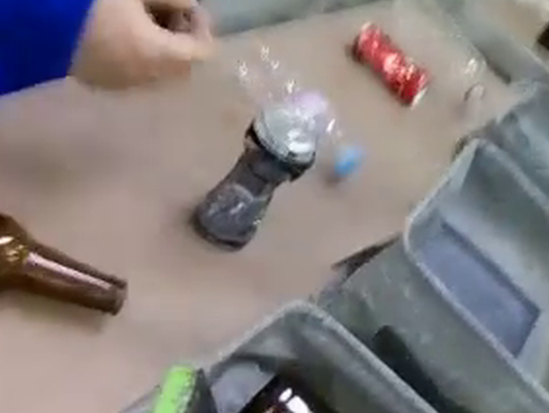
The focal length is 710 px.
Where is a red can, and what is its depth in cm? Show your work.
Pixel: (374, 47)
Endpoints: (359, 33), (423, 95)
Apparent size = sqrt((423 - 359)**2 + (95 - 33)**2) = 89 px
Real size ~ 12.5 cm
Distance = focal length * real size / apparent size = 710 * 12.5 / 89 = 99.7 cm
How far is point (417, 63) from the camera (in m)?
1.09
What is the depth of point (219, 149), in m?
0.68
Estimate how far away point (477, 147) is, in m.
0.76
